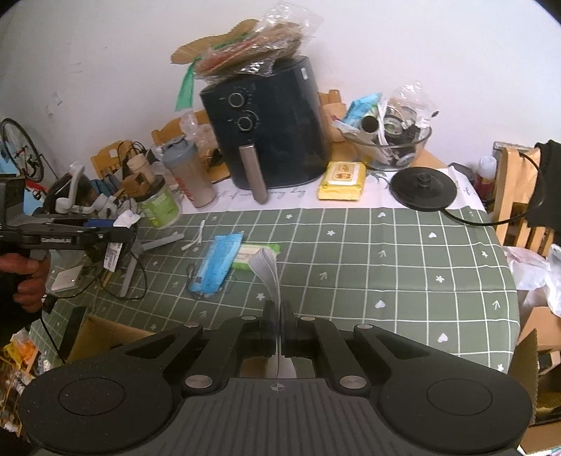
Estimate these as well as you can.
The depth of the spot at 441,153 is 0.728 m.
The estimated distance from the spot at 457,98 to the spot at 170,394 is 0.915 m.
The straight-line distance between the spot at 149,49 and the spot at 90,154 is 0.899 m.
The camera sees the spot at 149,49 at a depth of 0.744 m.
The camera is separated from the spot at 170,394 by 0.050 m.
Looking through the camera, the spot at 411,202 is about 0.465 m away.
The range from the camera to the spot at 394,133 is 0.482 m.
